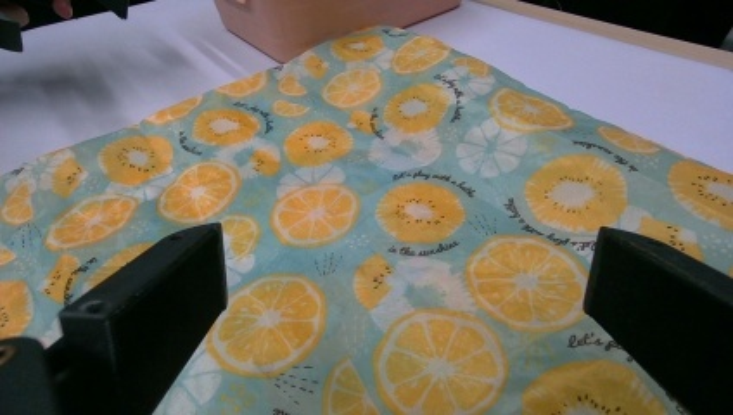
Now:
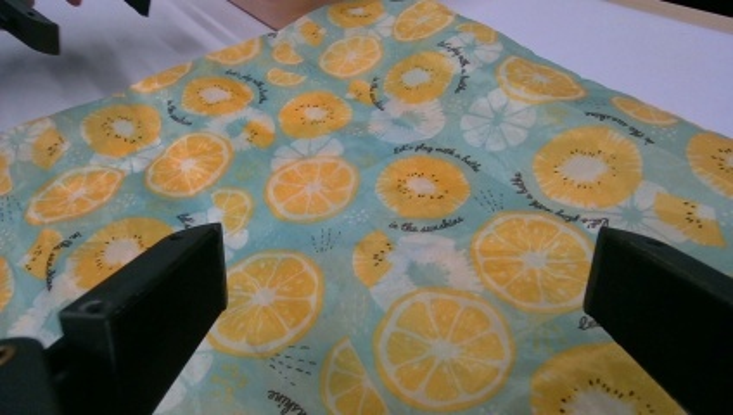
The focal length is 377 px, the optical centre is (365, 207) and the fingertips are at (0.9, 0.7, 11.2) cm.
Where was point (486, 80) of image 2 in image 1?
[480, 110]
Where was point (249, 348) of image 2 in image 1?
[255, 368]
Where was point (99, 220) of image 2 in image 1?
[114, 246]
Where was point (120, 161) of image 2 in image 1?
[134, 189]
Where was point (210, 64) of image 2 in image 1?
[219, 97]
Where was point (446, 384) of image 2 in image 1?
[442, 401]
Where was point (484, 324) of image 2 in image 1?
[479, 343]
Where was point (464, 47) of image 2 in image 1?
[458, 80]
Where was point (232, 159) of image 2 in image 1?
[239, 187]
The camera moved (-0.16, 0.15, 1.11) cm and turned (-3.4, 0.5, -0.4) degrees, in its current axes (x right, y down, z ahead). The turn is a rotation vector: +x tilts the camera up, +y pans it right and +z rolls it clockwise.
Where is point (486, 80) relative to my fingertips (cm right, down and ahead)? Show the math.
In image 1: (480, 110)
Lens distortion: small
Corrected for the turn = (480, 110) rotated by (3.4, -0.5, 0.4) degrees = (479, 87)
Disparity in x = 479 - 486 = -7 px, too small to triangulate
Depth by eye ≈ 24.1 cm
Right of the camera = (x - centre x) · depth / focal length = (486 - 365) · 24.1 / 377 = 7.7 cm
Down from the camera = (y - centre y) · depth / focal length = (80 - 207) · 24.1 / 377 = -8.1 cm
From the fingertips = (right, down, depth) - fingertips = (7.7, -8.1, 24.1) - (0.9, 0.7, 11.2) = (6.8, -8.8, 12.9) cm
Between the fingers? no
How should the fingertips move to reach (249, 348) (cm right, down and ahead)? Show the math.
In image 1: (255, 368)
Lens distortion: small
Corrected for the turn = (255, 368) rotated by (3.4, -0.5, 0.4) degrees = (253, 342)
Disparity in y = 342 - 348 = -6 px, too small to triangulate
Depth by eye ≈ 14.7 cm
Right of the camera = (x - centre x) · depth / focal length = (249 - 365) · 14.7 / 377 = -4.5 cm
Down from the camera = (y - centre y) · depth / focal length = (348 - 207) · 14.7 / 377 = 5.5 cm
From the fingertips = (right, down, depth) - fingertips = (-4.5, 5.5, 14.7) - (0.9, 0.7, 11.2) = (-5.4, 4.8, 3.5) cm
Between the fingers? no
